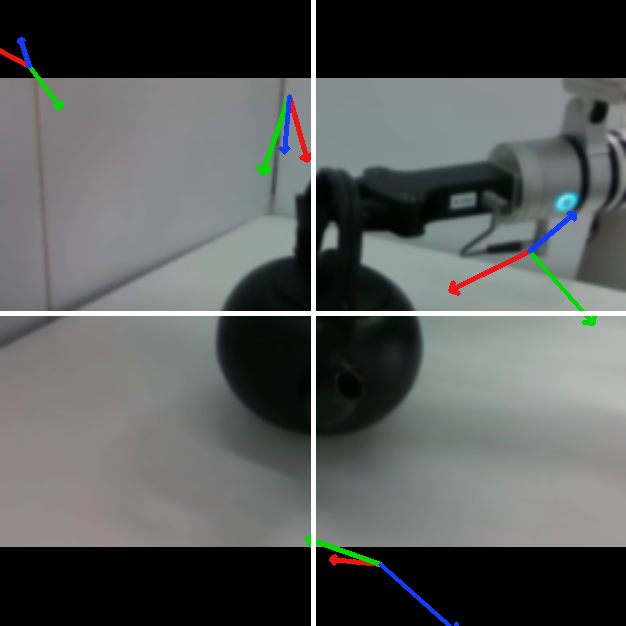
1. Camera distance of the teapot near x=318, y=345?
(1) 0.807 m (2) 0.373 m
(2) 0.373 m
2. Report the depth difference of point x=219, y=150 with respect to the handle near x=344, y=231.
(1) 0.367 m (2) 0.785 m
(1) 0.367 m
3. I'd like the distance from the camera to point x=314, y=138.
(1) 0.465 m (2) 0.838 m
(2) 0.838 m
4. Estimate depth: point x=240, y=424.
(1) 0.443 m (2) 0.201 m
(1) 0.443 m
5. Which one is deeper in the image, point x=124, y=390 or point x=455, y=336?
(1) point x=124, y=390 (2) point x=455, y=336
(2) point x=455, y=336
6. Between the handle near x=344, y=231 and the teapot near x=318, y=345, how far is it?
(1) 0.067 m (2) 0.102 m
(1) 0.067 m
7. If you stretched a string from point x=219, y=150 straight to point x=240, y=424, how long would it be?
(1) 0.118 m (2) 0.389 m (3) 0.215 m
(2) 0.389 m
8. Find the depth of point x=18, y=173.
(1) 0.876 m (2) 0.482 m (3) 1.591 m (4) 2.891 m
(2) 0.482 m
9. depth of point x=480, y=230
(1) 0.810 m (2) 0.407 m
(1) 0.810 m
